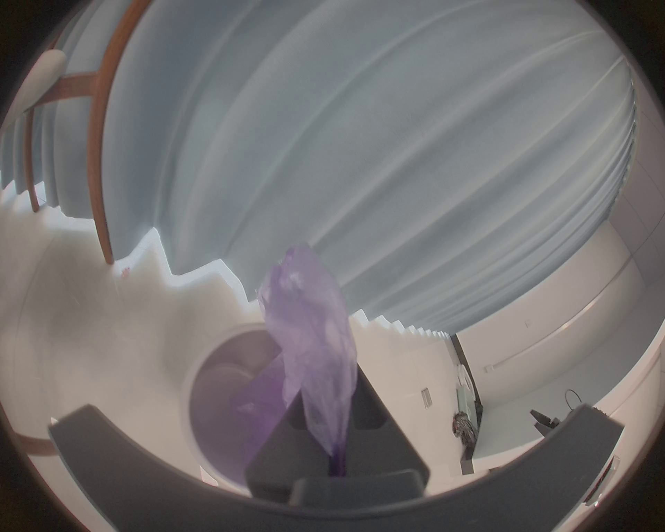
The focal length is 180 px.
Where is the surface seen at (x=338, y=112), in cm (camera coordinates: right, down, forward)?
(0.9, -21.4, 20.1)

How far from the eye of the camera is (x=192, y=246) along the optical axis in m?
0.305

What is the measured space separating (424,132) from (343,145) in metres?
0.110

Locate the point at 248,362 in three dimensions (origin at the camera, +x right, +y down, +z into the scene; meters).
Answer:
(-0.136, 0.155, 0.253)

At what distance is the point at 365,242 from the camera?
15.18 inches

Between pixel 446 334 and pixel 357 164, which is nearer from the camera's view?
pixel 357 164

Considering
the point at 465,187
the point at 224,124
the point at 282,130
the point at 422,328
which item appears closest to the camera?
the point at 224,124

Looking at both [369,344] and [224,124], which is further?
[369,344]

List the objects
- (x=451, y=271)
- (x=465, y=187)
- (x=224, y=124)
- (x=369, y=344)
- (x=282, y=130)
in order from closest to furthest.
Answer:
(x=224, y=124)
(x=282, y=130)
(x=465, y=187)
(x=451, y=271)
(x=369, y=344)

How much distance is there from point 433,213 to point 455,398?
1669 millimetres

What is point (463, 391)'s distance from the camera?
1152 millimetres

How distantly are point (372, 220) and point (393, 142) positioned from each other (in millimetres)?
178

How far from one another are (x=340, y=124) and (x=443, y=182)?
0.220 metres

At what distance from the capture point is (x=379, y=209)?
1.154 feet

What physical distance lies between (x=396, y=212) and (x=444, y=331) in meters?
1.741

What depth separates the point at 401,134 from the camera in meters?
0.192

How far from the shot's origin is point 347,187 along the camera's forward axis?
241 mm

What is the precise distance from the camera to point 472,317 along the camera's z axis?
4.405 feet

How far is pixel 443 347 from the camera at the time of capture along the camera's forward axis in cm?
150.5

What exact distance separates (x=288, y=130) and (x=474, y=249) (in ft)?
2.167

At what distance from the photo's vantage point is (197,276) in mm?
420

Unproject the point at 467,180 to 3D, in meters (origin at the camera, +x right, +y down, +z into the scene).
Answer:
(0.258, -0.165, 0.273)

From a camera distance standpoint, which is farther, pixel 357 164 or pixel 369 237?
pixel 369 237
